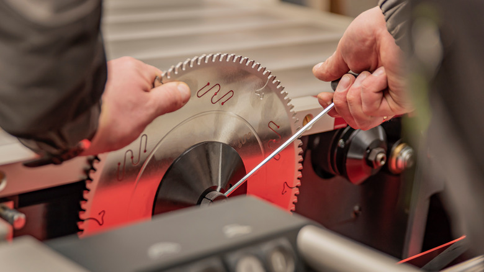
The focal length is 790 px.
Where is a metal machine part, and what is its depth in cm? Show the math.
Location: (203, 119)
Opposite edges: (80, 212), (287, 99)
Span in pixels = √((287 - 80)² + (212 - 99)²) = 236 px
True span ≈ 28.0 cm
Depth = focal length · true span / span in pixels = 790 · 28.0 / 236 = 93.7 cm
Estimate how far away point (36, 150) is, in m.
0.81
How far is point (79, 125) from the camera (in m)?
0.80
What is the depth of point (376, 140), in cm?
110.7
